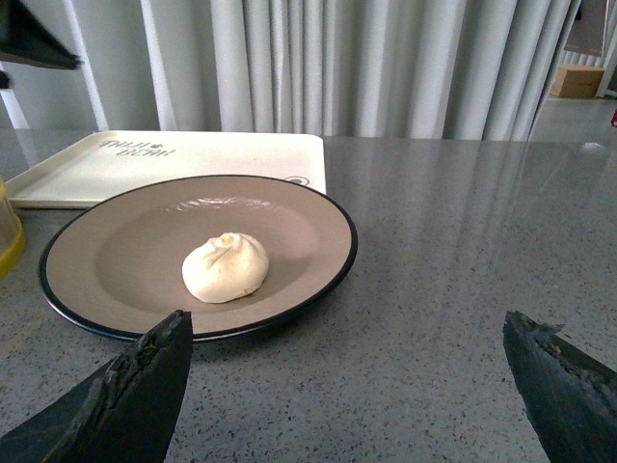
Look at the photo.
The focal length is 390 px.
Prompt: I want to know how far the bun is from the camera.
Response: The range from the camera to the bun is 9.7 inches.

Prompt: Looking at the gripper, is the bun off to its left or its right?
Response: From the hand's current position, the bun is to the left.

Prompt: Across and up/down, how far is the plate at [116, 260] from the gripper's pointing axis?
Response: Aligning the claw with the plate at [116, 260] in the gripper's own frame takes 6.1 inches to the left and 3.6 inches down.

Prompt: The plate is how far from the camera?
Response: From the lens, the plate is about 11.5 inches away.

